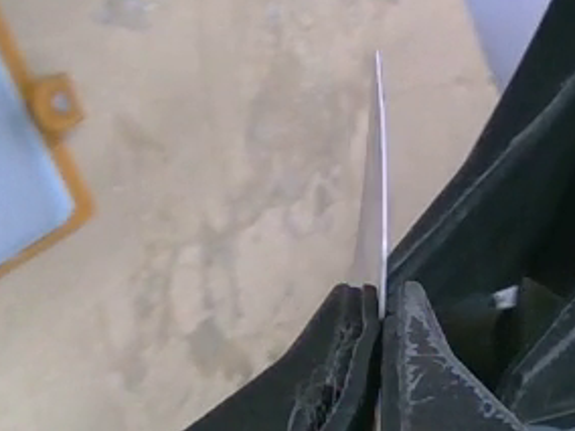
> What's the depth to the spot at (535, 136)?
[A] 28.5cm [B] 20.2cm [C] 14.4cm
[B] 20.2cm
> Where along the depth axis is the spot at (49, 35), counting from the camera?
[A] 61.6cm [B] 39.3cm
[B] 39.3cm
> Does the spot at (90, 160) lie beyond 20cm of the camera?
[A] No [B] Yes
[B] Yes
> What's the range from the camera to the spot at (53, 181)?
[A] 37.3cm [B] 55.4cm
[A] 37.3cm
